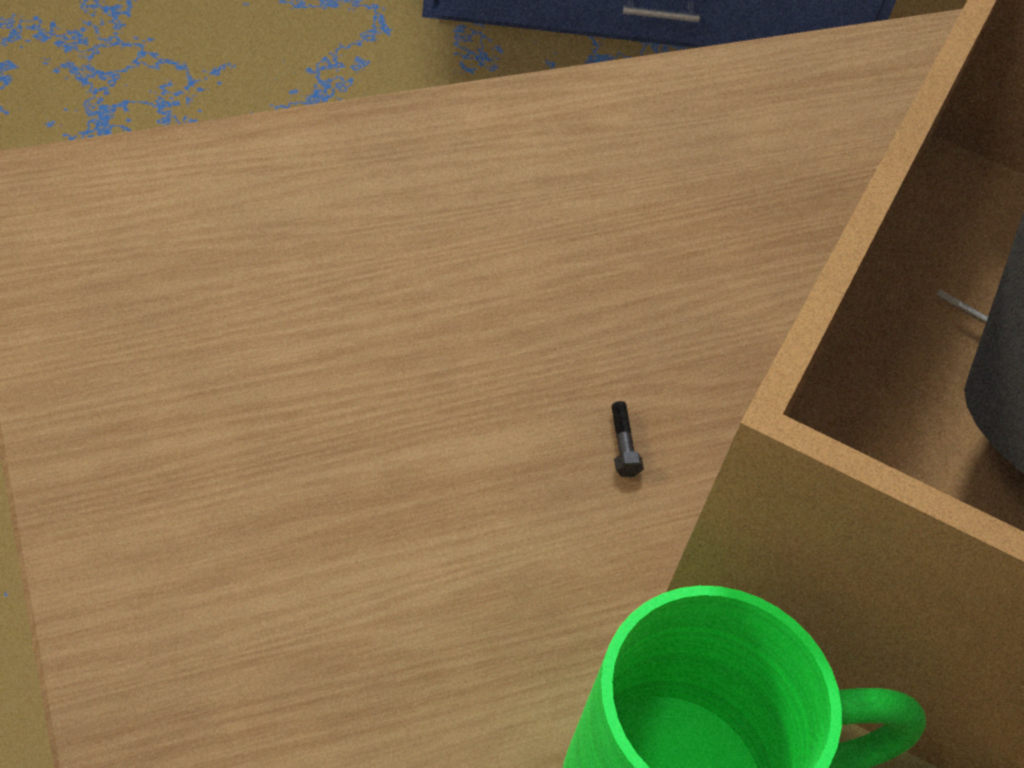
I want to know how far the bolt at (627, 453) is from the camera. Answer: approximately 51.7 centimeters
Give me the depth of the mug at (729, 693). Answer: approximately 45.1 centimeters
Find the depth of the spot at (306, 605). Answer: approximately 47.6 centimeters
Does the camera see the spot at (709, 218) at a greater distance than the spot at (854, 585)? Answer: yes
Length of the straight line joining the mug at (729, 693) and the spot at (619, 61)? Answer: approximately 32.5 centimeters
Camera-wise, the spot at (921, 9) or the spot at (619, 61), which is closer? Answer: the spot at (619, 61)
